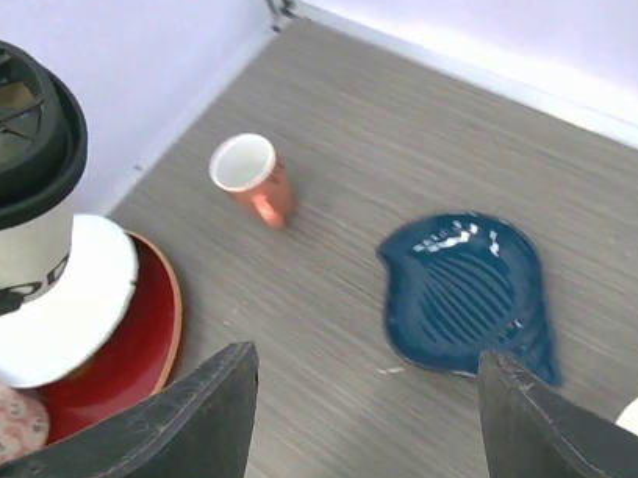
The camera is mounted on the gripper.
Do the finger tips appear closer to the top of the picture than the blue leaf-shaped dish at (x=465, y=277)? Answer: No.
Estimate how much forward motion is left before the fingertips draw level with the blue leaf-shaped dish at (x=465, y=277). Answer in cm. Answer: Something like 30.4 cm.
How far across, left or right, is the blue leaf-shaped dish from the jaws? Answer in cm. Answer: 8.6 cm right, approximately.
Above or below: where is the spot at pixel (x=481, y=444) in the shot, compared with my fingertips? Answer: In the shot, the spot at pixel (x=481, y=444) is below the fingertips.
